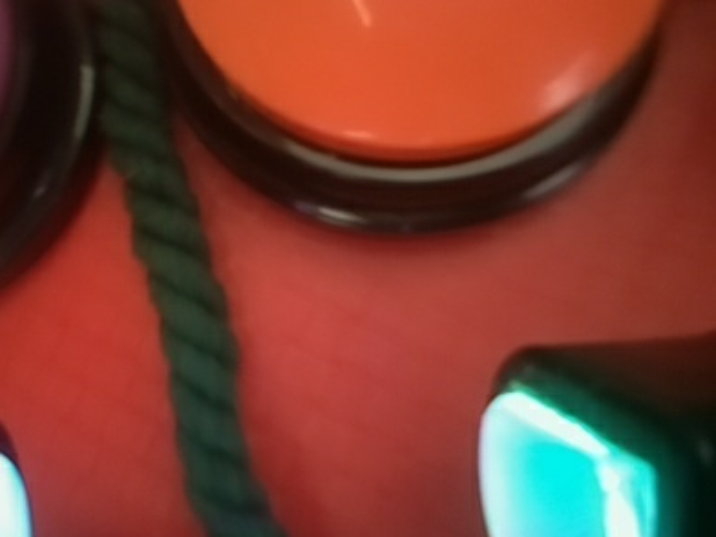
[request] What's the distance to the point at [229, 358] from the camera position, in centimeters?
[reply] 10.2 centimeters.
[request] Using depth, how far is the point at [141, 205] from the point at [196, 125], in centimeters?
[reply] 1.7 centimeters.
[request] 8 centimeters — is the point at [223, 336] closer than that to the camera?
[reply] No.
